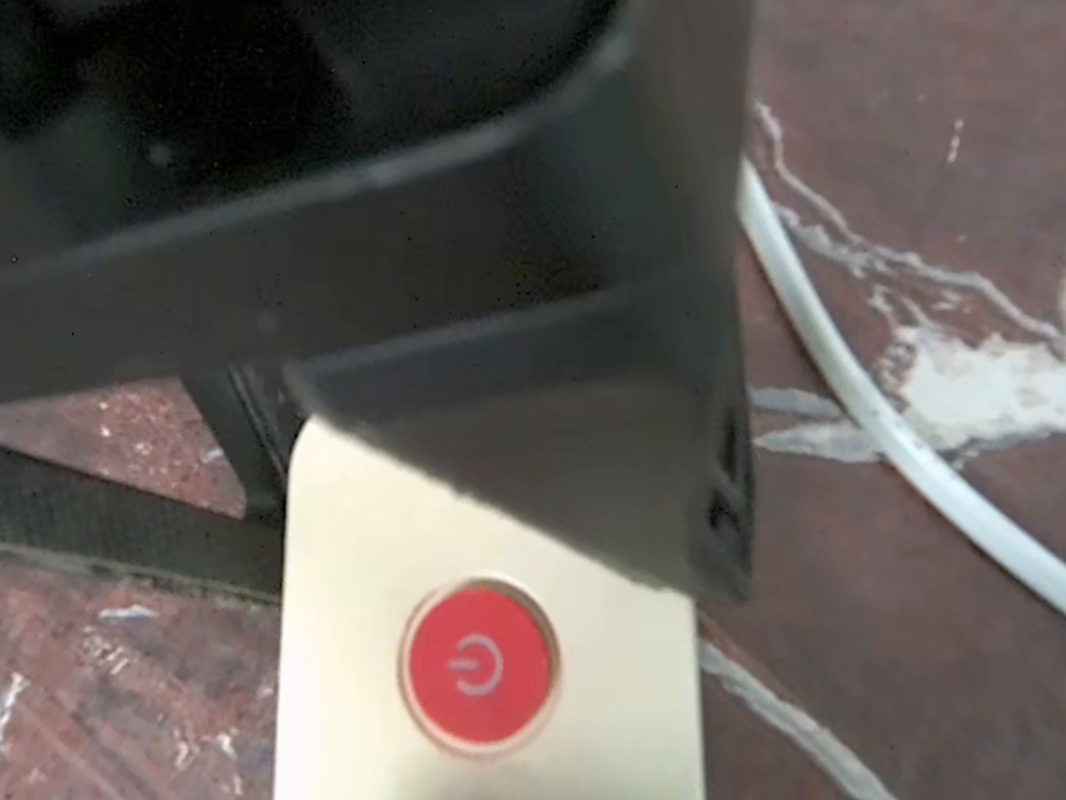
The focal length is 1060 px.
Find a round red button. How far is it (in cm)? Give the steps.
Location: (476, 664)
Endpoints: (414, 710), (543, 624)
Apparent size = √((543 − 414)² + (710 − 624)²) = 155 px
True size ≈ 1.6 cm
Distance from the camera = focal length × true size / apparent size = 1060 × 1.6 / 155 = 10.9 cm
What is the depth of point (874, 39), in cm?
15.8
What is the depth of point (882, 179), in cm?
15.2
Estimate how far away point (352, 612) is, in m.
0.118
